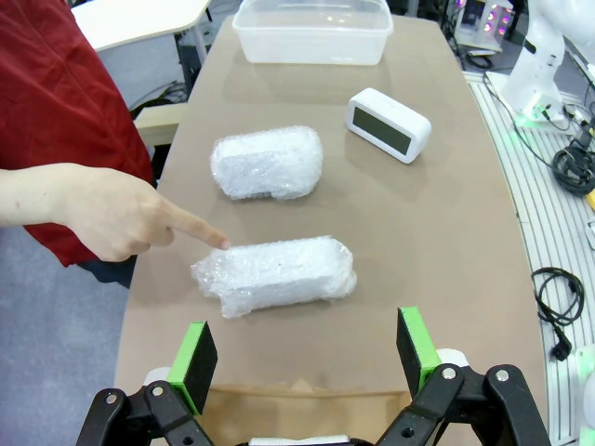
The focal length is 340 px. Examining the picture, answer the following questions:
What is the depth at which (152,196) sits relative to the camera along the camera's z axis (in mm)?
315

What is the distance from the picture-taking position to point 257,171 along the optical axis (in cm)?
45.3

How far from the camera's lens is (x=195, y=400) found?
110 millimetres

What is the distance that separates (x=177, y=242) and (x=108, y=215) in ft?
0.591

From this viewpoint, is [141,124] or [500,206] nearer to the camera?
[500,206]

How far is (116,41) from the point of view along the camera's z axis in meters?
0.820

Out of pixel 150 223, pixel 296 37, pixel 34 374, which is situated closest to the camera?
pixel 150 223

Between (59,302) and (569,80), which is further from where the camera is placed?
(569,80)

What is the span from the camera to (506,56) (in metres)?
2.169

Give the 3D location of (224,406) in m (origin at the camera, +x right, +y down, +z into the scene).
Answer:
(-0.093, 0.219, 0.369)

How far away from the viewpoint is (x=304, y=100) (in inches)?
24.17

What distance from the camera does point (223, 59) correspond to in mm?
698

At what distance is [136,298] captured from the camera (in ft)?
1.438

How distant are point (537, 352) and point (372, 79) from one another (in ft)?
1.923

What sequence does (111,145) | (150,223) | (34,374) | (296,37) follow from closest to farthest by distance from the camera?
1. (150,223)
2. (111,145)
3. (296,37)
4. (34,374)

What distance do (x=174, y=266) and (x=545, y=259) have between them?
2.337ft

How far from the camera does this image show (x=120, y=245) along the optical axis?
0.314 metres

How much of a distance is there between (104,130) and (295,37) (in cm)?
40.3

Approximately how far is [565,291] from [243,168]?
0.676 m

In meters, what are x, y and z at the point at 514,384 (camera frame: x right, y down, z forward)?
(0.065, 0.047, 0.080)

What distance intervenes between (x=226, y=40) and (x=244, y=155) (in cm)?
48.8

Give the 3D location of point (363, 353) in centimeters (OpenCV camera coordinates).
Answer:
(8.0, 15.6, 39.6)

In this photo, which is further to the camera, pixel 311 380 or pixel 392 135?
pixel 392 135
